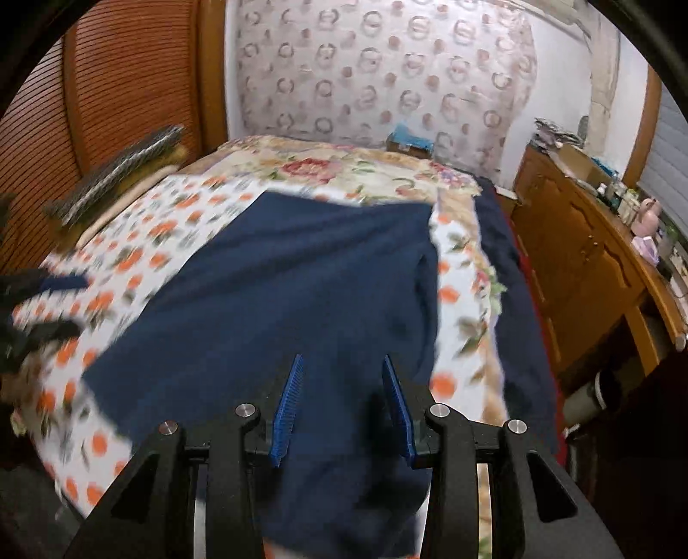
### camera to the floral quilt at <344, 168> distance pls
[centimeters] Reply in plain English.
The depth of the floral quilt at <344, 168> is 104.6 centimeters.

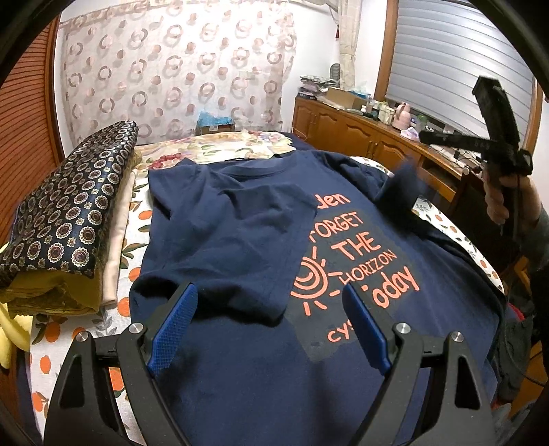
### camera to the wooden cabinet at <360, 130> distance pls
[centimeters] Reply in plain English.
The depth of the wooden cabinet at <360, 130> is 136.5 centimeters.

